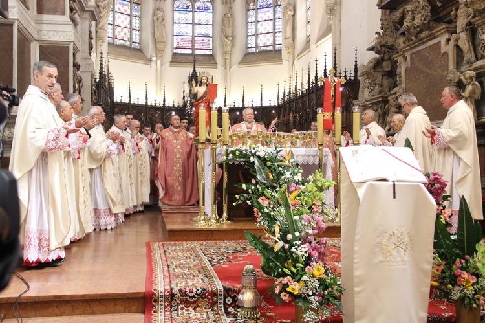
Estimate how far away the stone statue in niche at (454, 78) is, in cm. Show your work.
Endpoints: (453, 68), (453, 86)
Physical span ~ 26.9 cm
Span in the image = 86 - 68 = 18 px
Focal length ~ 480 px
Depth = focal length * physical span / span in the image = 480 * 26.9 / 18 = 717.3 cm
